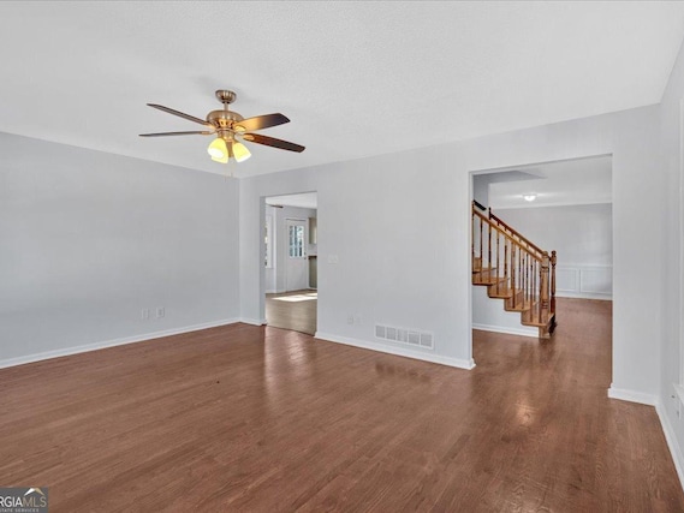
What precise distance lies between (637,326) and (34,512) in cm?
427

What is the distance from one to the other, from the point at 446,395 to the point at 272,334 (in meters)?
3.06

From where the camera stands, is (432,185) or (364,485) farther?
(432,185)

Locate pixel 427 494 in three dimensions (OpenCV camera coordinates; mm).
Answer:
(457, 1268, 1873)

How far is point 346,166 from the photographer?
489 centimetres

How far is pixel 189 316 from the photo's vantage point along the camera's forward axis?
5.67 m

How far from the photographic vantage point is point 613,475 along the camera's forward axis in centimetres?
198

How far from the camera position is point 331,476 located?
204 cm

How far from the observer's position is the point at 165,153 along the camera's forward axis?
4.74 m

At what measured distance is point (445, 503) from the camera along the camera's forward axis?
1.80m

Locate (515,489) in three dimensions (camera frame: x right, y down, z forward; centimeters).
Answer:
(94, 127, 189)

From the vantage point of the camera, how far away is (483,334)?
5.32 m

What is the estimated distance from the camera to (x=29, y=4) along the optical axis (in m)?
1.87

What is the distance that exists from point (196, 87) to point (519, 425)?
3.49 metres

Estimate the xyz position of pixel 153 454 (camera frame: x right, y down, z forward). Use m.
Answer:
(-1.20, 1.26, 2.31)

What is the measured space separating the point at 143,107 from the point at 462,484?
3.70 m

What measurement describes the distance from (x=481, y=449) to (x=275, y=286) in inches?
326

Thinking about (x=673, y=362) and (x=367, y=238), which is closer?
(x=673, y=362)

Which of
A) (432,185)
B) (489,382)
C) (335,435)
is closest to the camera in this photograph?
(335,435)

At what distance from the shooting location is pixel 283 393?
3241mm

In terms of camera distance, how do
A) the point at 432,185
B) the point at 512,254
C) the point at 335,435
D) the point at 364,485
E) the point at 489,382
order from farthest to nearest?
1. the point at 512,254
2. the point at 432,185
3. the point at 489,382
4. the point at 335,435
5. the point at 364,485

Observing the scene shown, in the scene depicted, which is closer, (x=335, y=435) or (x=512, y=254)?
(x=335, y=435)

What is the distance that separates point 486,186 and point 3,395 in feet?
20.8
